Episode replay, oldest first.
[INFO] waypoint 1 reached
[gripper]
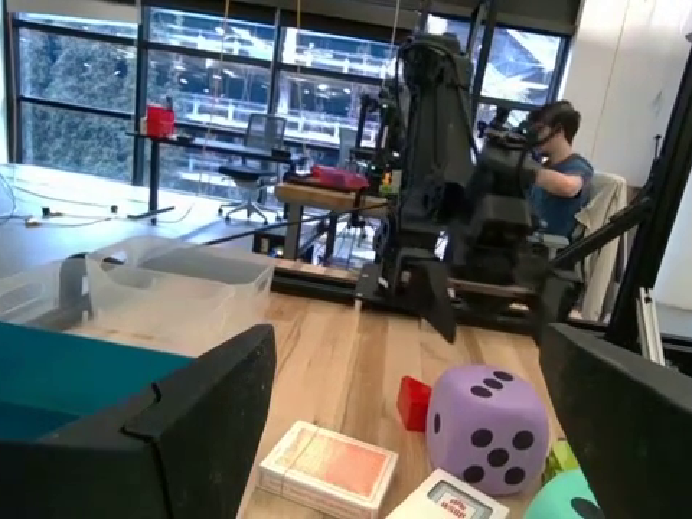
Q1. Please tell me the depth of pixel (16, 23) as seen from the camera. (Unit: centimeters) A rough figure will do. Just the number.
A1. 468

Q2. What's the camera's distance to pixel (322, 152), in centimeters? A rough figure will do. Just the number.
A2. 442

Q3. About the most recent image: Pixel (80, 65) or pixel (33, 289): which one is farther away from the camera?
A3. pixel (80, 65)

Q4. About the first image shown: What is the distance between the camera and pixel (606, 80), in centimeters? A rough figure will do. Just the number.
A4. 335

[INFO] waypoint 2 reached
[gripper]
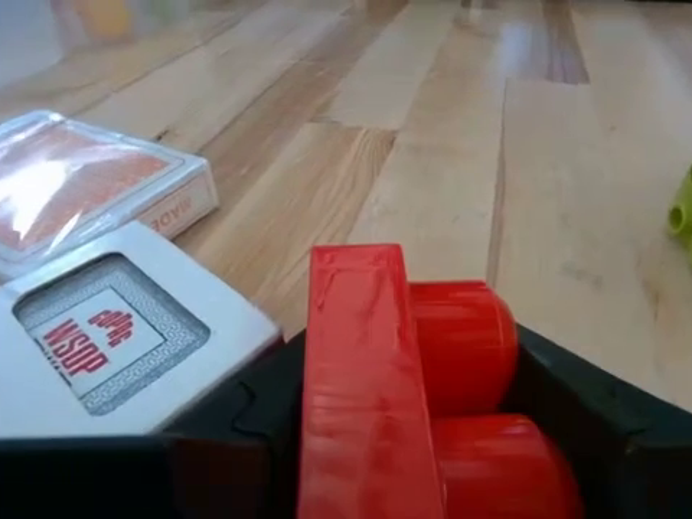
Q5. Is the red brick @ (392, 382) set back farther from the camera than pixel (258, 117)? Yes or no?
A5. No.

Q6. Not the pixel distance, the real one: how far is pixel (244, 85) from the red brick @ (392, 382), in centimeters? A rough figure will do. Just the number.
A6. 20

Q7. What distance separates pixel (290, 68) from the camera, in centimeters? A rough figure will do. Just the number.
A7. 24

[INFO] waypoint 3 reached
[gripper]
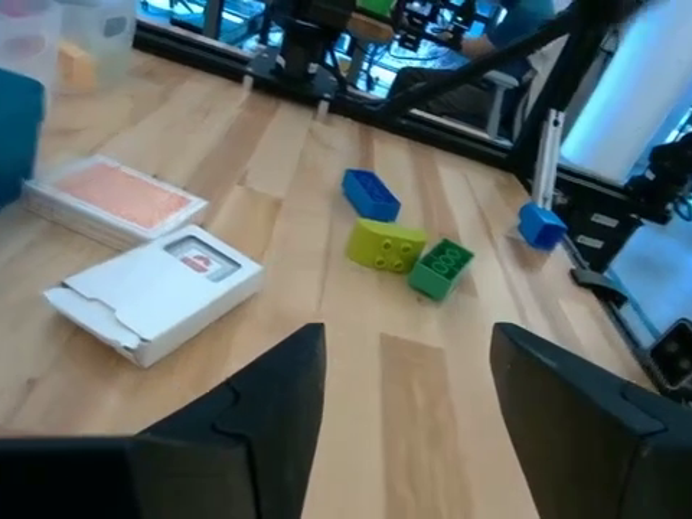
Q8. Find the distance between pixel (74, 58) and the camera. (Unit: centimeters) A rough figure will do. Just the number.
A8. 45

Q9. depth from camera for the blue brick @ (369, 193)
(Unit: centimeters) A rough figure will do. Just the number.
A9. 44

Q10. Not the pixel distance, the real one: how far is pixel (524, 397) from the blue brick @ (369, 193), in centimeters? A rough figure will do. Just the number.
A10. 36

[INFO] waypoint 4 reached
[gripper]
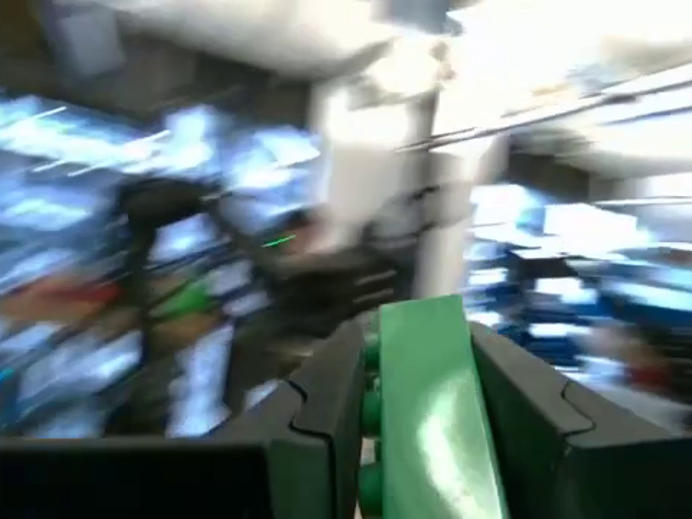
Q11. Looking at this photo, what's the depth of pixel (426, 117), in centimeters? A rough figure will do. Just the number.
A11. 367

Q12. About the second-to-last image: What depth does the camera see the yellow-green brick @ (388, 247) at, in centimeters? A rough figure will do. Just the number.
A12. 36

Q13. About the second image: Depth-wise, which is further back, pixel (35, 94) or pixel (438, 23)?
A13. pixel (438, 23)

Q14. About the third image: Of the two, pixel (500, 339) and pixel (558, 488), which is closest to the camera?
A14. pixel (558, 488)

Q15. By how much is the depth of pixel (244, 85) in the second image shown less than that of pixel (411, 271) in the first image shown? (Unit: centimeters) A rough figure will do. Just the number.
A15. 22

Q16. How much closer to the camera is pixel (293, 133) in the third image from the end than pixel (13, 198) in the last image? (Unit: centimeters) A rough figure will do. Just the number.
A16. 271

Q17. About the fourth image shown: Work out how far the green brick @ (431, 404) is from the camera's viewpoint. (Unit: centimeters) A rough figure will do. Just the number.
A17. 8

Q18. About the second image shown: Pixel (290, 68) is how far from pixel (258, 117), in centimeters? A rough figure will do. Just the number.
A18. 6

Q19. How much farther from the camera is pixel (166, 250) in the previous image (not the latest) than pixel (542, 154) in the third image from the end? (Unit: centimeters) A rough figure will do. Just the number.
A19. 12

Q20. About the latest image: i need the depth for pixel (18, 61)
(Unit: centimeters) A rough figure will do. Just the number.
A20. 290

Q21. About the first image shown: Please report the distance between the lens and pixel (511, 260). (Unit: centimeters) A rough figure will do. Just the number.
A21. 46

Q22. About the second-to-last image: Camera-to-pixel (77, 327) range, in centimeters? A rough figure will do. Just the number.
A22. 25

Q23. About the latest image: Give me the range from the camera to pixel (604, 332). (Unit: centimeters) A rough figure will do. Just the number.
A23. 388

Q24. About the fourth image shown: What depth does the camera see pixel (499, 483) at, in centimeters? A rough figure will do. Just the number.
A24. 7

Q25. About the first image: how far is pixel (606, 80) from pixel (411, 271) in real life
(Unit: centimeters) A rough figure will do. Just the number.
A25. 370

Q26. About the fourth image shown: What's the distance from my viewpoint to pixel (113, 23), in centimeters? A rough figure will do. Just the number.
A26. 305

